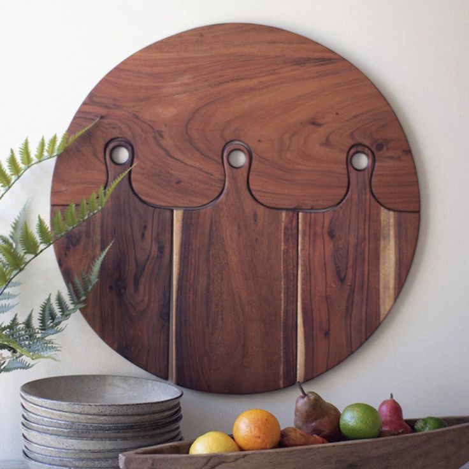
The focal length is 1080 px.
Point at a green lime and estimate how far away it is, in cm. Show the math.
Pixel: (360, 422)
Endpoints: (339, 421), (382, 422)
Size in pixels = sqrt((382 - 339)^2 + (422 - 421)^2) = 43 px
Real size: about 6.6 cm
Distance from the camera = focal length * real size / size in pixels = 1080 * 6.6 / 43 = 165.8 cm
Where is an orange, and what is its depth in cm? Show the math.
Pixel: (256, 429)
Endpoints: (232, 428), (280, 431)
Size in pixels = sqrt((280 - 232)^2 + (431 - 428)^2) = 48 px
Real size: about 7.3 cm
Distance from the camera = focal length * real size / size in pixels = 1080 * 7.3 / 48 = 164.2 cm
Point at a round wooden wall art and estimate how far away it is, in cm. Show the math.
Pixel: (240, 207)
Endpoints: (225, 26), (255, 390)
Size in pixels = sqrt((255 - 225)^2 + (390 - 26)^2) = 365 px
Real size: about 65.9 cm
Distance from the camera = focal length * real size / size in pixels = 1080 * 65.9 / 365 = 195.0 cm
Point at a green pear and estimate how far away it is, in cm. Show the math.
Pixel: (317, 415)
Endpoints: (296, 382), (339, 438)
Size in pixels = sqrt((339 - 296)^2 + (438 - 382)^2) = 71 px
Real size: about 11.4 cm
Distance from the camera = focal length * real size / size in pixels = 1080 * 11.4 / 71 = 173.4 cm
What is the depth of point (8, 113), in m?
1.927
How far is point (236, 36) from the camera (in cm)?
195.0
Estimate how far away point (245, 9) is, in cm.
197.5
